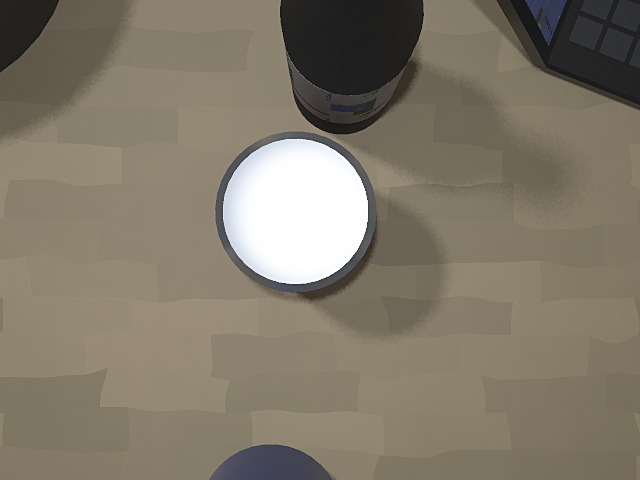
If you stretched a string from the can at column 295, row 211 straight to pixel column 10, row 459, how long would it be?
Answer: approx. 25.2 centimeters
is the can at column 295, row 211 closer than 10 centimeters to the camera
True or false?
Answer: false
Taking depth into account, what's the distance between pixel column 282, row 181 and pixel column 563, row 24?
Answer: approx. 21.3 centimeters
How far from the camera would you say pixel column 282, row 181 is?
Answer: approx. 33.4 centimeters
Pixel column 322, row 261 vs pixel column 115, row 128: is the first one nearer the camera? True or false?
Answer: true
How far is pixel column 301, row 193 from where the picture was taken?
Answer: approx. 33.4 centimeters
